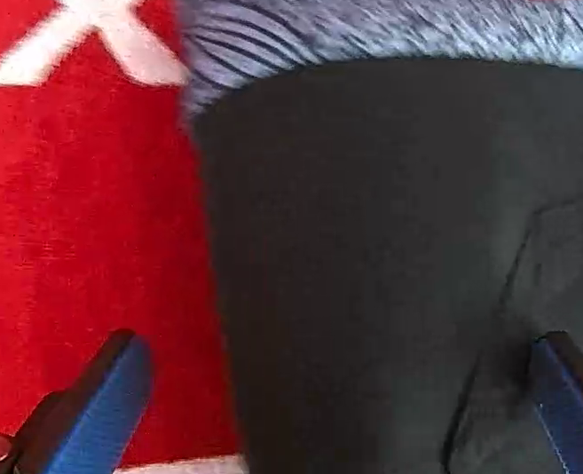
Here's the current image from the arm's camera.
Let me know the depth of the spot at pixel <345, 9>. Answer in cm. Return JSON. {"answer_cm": 9.5}
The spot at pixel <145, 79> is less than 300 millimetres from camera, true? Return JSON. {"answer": true}
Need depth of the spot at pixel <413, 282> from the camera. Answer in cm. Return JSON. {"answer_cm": 10.0}
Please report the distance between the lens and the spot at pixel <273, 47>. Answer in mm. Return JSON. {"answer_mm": 95}
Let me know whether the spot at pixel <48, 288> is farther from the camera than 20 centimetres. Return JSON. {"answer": false}
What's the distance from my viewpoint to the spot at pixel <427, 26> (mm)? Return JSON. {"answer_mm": 97}
